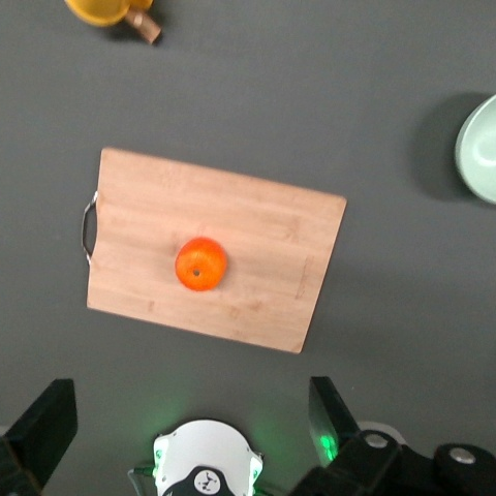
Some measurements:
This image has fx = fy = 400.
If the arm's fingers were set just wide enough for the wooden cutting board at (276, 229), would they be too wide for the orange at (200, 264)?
yes
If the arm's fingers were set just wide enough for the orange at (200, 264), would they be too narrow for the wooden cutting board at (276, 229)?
yes
